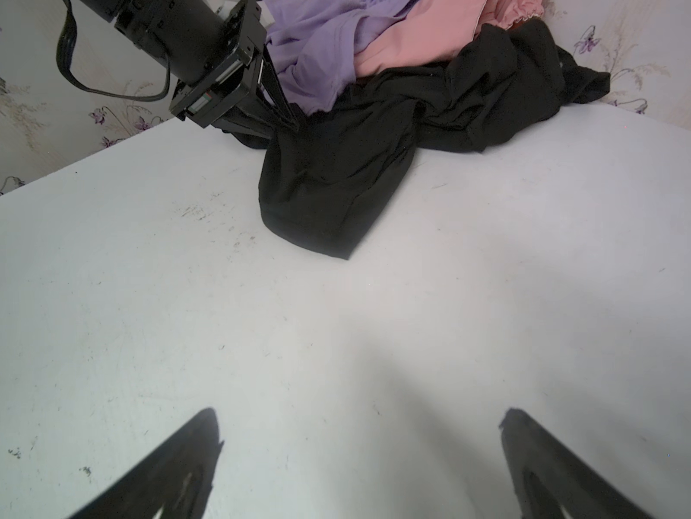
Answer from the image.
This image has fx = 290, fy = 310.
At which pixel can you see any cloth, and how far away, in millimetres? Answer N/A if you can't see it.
(342, 180), 284 millimetres
